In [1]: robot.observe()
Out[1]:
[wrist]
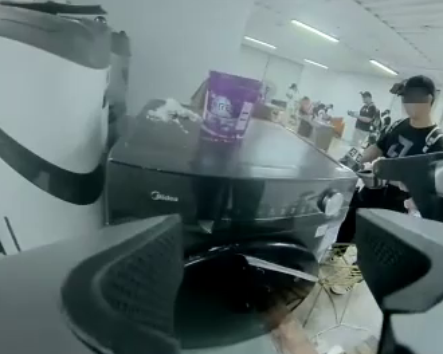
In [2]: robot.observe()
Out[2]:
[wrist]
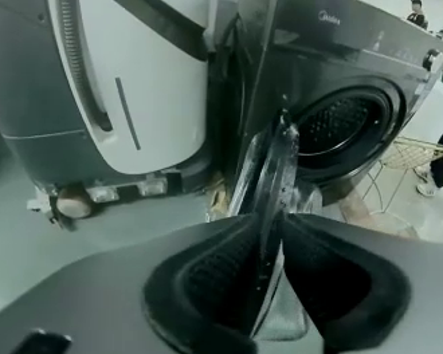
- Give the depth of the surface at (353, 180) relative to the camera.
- 0.771 metres
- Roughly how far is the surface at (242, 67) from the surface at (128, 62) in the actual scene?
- 0.266 metres
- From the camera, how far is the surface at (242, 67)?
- 0.435 metres
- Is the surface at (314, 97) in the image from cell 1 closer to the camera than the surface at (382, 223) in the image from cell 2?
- No
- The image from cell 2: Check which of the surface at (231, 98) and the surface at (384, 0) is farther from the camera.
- The surface at (384, 0)
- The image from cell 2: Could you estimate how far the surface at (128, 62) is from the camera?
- 0.401 metres
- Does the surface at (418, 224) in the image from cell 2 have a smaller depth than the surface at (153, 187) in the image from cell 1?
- No
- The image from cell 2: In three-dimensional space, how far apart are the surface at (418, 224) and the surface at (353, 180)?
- 1.109 metres
